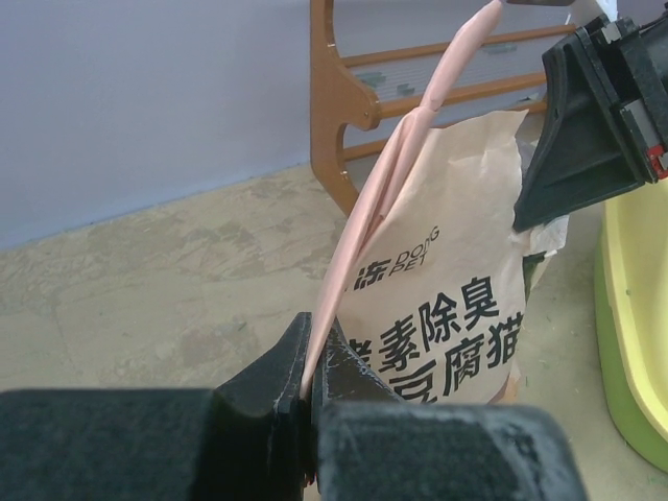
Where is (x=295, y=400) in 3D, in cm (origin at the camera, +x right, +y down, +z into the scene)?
(-0.9, 2.9, 8.2)

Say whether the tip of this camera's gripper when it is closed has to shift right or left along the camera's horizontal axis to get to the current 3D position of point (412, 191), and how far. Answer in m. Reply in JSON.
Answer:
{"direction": "right", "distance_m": 0.034}

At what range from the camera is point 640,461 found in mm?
339

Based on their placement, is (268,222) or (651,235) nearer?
(651,235)

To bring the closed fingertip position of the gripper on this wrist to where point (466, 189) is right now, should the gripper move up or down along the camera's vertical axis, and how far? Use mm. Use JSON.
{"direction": "up", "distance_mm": 52}

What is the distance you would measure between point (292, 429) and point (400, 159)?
3.61 inches

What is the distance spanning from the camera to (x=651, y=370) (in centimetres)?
30.1

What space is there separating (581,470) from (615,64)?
0.308m

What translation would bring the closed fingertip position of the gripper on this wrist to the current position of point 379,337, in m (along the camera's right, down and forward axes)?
(0.024, 0.009, 0.014)

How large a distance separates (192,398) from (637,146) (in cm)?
27.8

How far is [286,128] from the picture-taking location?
588mm

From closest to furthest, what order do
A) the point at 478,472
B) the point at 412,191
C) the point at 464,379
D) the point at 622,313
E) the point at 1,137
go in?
the point at 478,472 < the point at 412,191 < the point at 464,379 < the point at 622,313 < the point at 1,137

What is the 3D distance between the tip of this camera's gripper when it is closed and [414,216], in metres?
0.053

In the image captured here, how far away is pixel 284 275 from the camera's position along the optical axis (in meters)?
0.463

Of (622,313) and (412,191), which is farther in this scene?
(622,313)

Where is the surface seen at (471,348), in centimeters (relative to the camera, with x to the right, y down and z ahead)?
(6.3, 4.5, 19.4)

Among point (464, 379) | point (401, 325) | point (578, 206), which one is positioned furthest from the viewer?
point (578, 206)

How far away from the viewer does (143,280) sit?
17.67 inches

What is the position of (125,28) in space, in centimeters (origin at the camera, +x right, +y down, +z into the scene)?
(-22.1, -23.3, 41.4)

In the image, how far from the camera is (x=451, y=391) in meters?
0.194

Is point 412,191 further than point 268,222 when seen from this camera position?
No

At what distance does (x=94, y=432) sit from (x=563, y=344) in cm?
46.5

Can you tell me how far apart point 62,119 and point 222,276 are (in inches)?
9.53

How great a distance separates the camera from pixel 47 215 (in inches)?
19.40

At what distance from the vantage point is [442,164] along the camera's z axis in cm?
15.6

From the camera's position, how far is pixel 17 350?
382 mm

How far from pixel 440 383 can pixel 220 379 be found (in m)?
0.248
